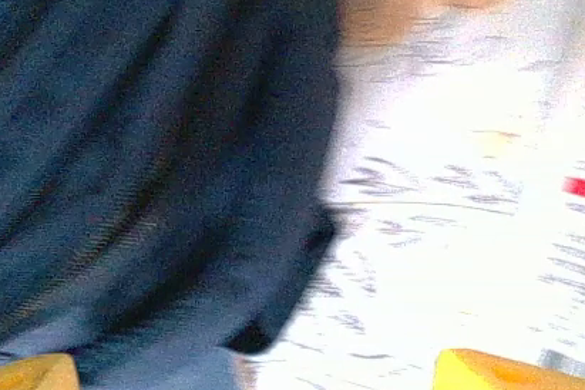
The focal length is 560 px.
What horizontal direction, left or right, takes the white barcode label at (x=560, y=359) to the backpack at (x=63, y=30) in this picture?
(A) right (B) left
(B) left
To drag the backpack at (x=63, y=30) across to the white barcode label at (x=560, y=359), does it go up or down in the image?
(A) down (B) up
(A) down
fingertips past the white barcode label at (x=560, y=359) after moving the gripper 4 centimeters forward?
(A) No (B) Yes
(A) No
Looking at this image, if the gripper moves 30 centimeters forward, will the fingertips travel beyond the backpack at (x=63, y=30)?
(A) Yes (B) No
(A) Yes
